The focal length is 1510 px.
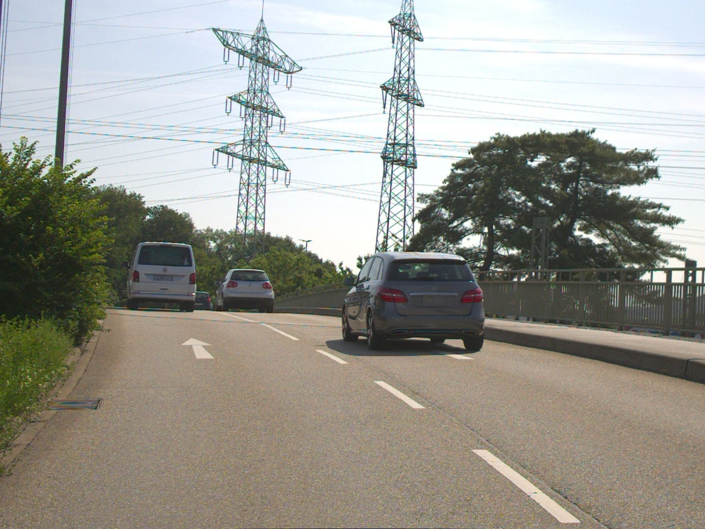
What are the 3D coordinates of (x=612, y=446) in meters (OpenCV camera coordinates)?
(2.01, 1.40, 11.69)

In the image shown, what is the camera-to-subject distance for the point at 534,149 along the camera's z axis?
6553 centimetres

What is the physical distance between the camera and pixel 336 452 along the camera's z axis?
37.6 ft

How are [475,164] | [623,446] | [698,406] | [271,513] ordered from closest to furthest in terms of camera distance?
[271,513] < [623,446] < [698,406] < [475,164]

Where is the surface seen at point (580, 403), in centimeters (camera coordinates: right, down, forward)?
(229, 138, 1516)

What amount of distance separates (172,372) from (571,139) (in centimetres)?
4599

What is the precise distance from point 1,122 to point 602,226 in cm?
5339

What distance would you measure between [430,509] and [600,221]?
59.2 metres

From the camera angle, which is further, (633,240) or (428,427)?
(633,240)

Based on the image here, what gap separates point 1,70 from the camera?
16.0 m

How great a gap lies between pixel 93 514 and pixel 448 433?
451 cm

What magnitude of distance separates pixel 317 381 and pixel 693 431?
5857mm

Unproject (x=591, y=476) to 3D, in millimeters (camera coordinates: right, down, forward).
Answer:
(1618, 1430, 10257)

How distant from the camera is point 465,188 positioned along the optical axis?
65204 mm

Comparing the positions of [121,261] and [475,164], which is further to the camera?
[475,164]

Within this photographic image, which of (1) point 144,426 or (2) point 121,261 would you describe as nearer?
(1) point 144,426

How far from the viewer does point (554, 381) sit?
17758 mm

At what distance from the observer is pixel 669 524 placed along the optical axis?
8483 mm

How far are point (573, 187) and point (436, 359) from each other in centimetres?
4313

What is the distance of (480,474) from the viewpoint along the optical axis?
10252mm

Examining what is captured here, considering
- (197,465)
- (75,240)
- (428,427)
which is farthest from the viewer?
(75,240)

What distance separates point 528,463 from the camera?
10941mm

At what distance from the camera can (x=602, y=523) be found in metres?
8.54
